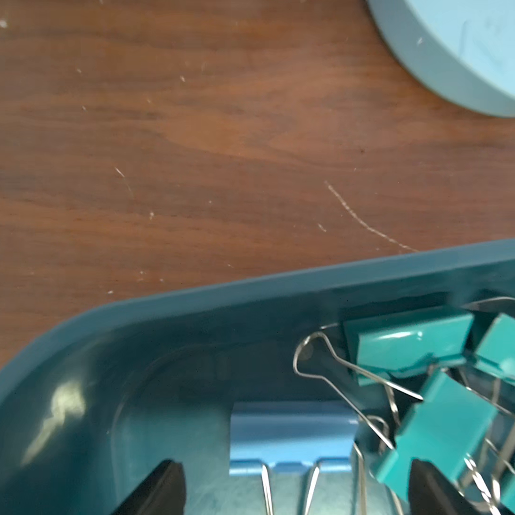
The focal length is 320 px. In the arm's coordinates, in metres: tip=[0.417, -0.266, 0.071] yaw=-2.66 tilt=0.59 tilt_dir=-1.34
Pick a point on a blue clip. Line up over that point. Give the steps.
Blue clip: pixel (290, 440)
Spot straight below the gripper: (278, 422)
Error right in the picture: about 0.004 m
Error up in the picture: about -0.007 m
Picture right, in the arm's axes = (cos(yaw), sin(yaw)) = (cos(-2.66), sin(-2.66)) = (-0.886, -0.463)
Picture up, in the arm's axes = (-sin(yaw), cos(yaw)) = (0.463, -0.886)
Move = error right * picture right + error up * picture up = 0.004 * (-0.886, -0.463) + (-0.007) * (0.463, -0.886) = (-0.007, 0.004) m
Goal = tip + move = (0.417, -0.266) + (-0.007, 0.004) = (0.410, -0.262) m
Distance to move = sqrt((-0.007)^2 + 0.004^2) = 0.008 m
Lined up already (within 0.02 m)? 0.008 < 0.02, so yes
